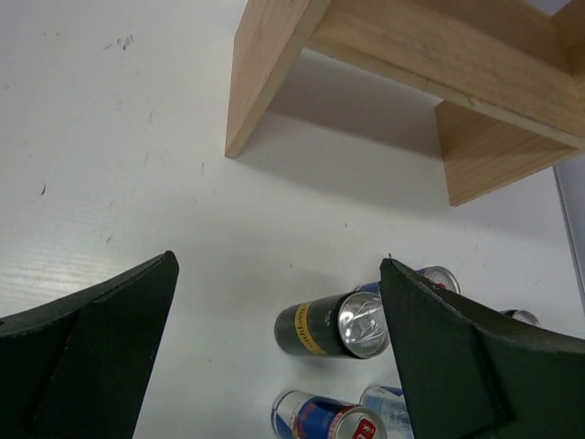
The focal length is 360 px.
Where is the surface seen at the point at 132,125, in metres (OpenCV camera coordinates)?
(-0.185, -0.112, 0.415)

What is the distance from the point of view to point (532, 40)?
0.434 metres

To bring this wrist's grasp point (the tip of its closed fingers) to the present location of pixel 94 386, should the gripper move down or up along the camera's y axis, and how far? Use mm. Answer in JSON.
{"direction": "down", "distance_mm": 24}

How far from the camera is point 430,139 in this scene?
631 millimetres

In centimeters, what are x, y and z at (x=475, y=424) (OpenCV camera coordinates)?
(3.9, 4.2, 7.4)

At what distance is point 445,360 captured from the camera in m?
0.087

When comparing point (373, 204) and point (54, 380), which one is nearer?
point (54, 380)

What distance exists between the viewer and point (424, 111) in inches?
25.54

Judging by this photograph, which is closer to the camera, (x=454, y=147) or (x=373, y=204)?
(x=373, y=204)

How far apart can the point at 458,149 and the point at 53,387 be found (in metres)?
0.642

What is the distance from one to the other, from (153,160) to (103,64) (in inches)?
5.26

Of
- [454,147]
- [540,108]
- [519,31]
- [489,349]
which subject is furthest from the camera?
[454,147]

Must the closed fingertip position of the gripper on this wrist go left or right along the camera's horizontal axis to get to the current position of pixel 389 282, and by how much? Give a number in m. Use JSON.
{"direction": "right", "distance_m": 0.043}

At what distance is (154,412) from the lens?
339 millimetres

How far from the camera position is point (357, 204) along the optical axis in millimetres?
518

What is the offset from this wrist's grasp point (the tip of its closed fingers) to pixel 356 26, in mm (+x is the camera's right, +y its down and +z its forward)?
(60, -182, 150)

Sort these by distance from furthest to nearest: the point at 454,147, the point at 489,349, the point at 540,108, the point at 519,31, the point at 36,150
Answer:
the point at 454,147 > the point at 519,31 > the point at 540,108 > the point at 36,150 > the point at 489,349

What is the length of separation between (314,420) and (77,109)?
40.2 cm

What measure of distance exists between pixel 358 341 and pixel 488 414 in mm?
226

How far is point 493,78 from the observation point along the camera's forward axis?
367 mm

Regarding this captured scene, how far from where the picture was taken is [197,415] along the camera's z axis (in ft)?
1.159

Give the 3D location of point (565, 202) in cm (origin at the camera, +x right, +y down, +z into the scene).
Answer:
(60.2, -4.2, 77.7)

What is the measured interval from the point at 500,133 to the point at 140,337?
0.575 metres

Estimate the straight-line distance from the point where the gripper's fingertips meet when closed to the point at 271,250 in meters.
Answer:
0.292

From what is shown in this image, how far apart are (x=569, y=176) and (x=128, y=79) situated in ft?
3.063

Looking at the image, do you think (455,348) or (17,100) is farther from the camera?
(17,100)

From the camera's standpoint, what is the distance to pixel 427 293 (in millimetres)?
102
